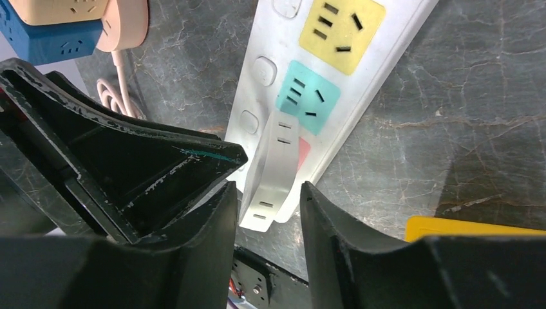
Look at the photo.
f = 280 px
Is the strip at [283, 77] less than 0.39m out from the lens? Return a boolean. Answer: true
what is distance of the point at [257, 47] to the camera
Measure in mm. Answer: 163mm
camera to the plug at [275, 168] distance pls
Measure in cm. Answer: 13.5cm
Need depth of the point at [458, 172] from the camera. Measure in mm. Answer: 158mm
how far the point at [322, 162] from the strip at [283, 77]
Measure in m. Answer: 0.057m
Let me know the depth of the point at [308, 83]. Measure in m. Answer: 0.154m
